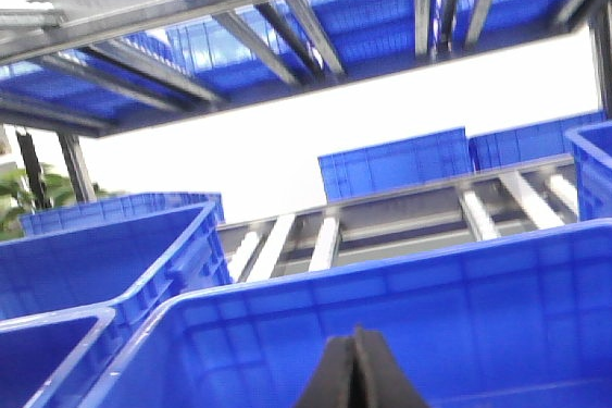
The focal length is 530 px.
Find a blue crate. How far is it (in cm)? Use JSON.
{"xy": [367, 170], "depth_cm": 155.7}
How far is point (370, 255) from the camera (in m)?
1.13
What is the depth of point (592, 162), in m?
0.67
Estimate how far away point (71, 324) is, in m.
0.53
